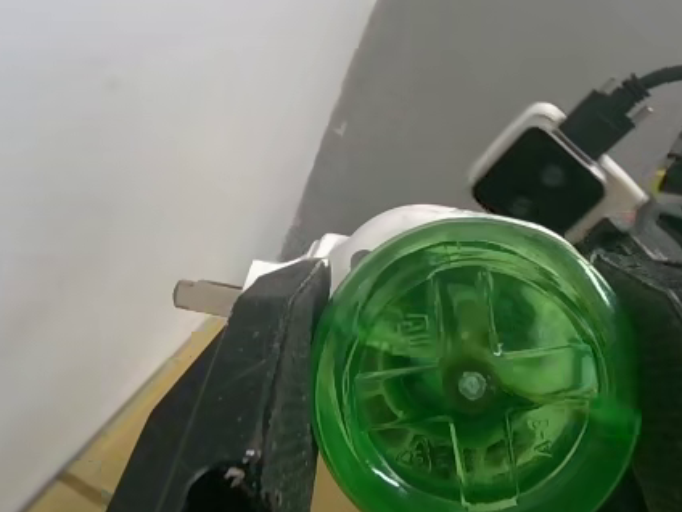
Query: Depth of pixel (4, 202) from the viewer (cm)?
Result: 23.7
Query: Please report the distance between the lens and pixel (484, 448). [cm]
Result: 8.2
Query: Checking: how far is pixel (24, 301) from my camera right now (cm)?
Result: 27.8
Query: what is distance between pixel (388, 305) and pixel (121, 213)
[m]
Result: 0.267
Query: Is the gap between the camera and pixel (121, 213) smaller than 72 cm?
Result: yes
